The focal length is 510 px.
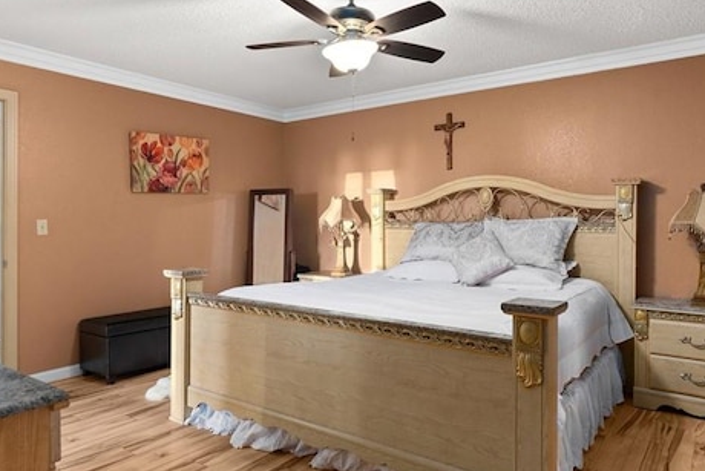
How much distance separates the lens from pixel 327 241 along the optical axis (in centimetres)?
555

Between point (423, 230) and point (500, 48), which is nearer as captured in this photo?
point (500, 48)

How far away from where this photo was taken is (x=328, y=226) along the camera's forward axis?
5026 mm

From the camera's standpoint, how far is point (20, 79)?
148 inches

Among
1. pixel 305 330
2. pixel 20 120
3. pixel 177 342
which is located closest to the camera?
pixel 305 330

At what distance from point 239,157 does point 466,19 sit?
303 centimetres

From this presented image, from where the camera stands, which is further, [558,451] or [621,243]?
[621,243]

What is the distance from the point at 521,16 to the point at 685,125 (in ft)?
4.87

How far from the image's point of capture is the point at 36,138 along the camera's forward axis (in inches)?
152

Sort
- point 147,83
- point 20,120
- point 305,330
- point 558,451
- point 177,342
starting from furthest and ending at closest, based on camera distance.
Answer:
point 147,83 → point 20,120 → point 177,342 → point 305,330 → point 558,451

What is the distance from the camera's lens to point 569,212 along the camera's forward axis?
3.98 m

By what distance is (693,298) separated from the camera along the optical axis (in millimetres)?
3378

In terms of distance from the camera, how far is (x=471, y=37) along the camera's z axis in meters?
3.44

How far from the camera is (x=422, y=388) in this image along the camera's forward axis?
2.19 metres

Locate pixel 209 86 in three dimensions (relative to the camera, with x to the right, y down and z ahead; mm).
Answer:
(-1340, -1396, 4807)

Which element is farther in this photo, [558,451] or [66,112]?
[66,112]

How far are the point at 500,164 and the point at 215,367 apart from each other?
9.29ft

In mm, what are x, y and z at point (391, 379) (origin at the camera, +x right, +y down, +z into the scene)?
(176, 641, 2294)

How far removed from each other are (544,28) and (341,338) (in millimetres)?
2379

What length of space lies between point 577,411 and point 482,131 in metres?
2.68

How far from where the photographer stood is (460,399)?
6.82ft

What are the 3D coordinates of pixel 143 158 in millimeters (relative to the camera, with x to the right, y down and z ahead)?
(-1832, -675, 4525)

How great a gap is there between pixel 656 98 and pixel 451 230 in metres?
1.77
